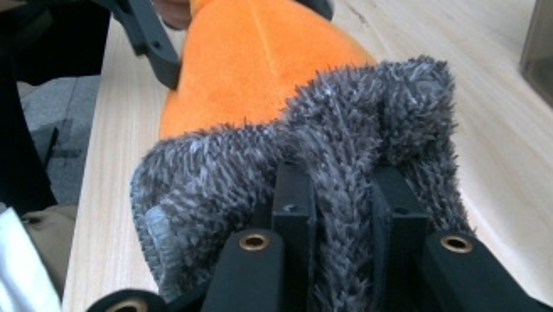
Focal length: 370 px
Pixel (27,32) lies at roughly 13 inches from the camera.
Pixel (112,63) lies at roughly 15 inches from the camera.
Pixel (491,182) lies at roughly 8 inches from the camera.
Pixel (24,174) lies at roughly 18 inches from the camera.
Pixel (297,63) lies at roughly 5 inches from the camera.
